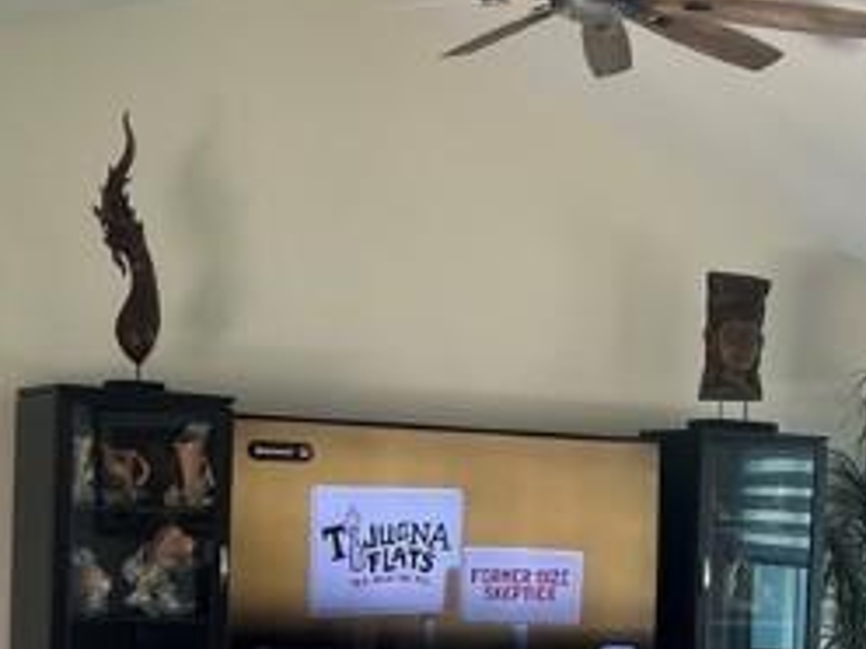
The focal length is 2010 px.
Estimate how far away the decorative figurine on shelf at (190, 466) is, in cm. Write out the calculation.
Edges: (197, 422), (188, 512)
Actual span ~ 30.0 cm
Span in pixels = sqrt((197 - 188)**2 + (512 - 422)**2) = 90 px
Distance = focal length * actual span / span in pixels = 2010 * 30.0 / 90 = 670.0 cm
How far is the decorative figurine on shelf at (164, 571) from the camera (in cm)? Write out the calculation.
Edges: (162, 526), (162, 618)
Actual span ~ 30.6 cm
Span in pixels = 618 - 526 = 92 px
Distance = focal length * actual span / span in pixels = 2010 * 30.6 / 92 = 668.5 cm
